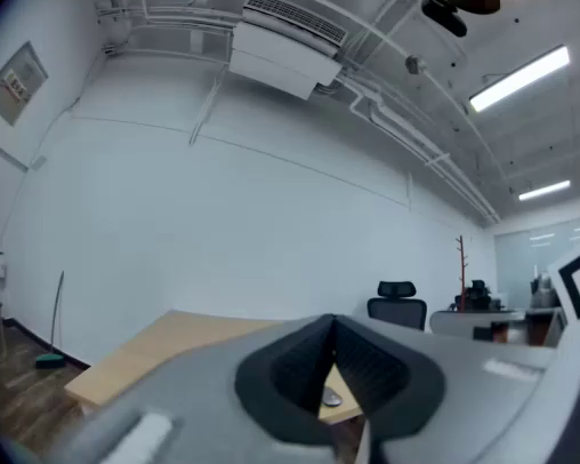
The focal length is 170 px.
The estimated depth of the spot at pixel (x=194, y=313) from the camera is 41.2 in.
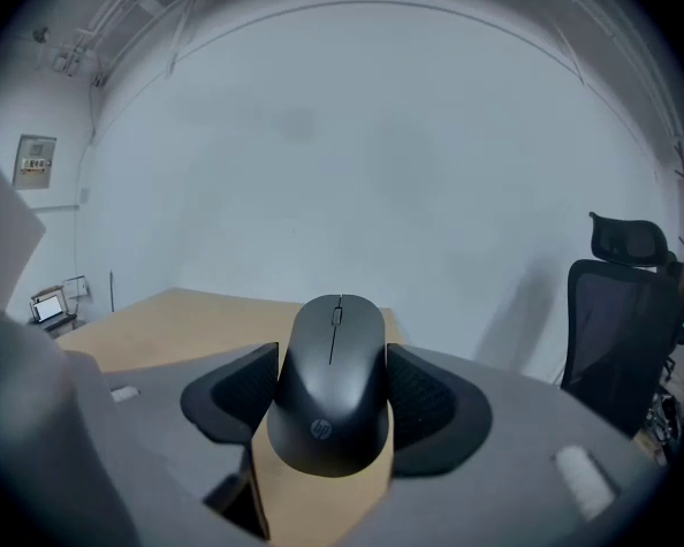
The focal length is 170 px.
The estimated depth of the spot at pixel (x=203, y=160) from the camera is 19.3 in.
